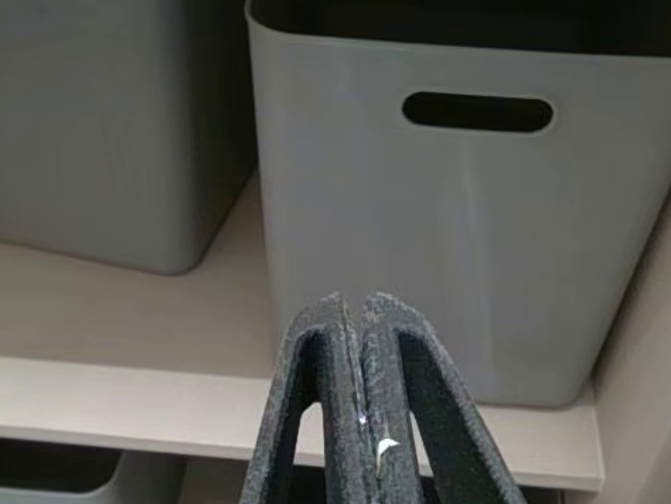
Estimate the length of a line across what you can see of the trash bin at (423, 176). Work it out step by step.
Physical span ≈ 23.6 cm
Endpoints: (260, 167), (666, 190)
Apparent span = √((666 − 260)² + (190 − 167)²) = 407 px
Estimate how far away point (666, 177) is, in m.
0.524
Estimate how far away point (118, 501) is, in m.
0.813
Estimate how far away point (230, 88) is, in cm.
74.1
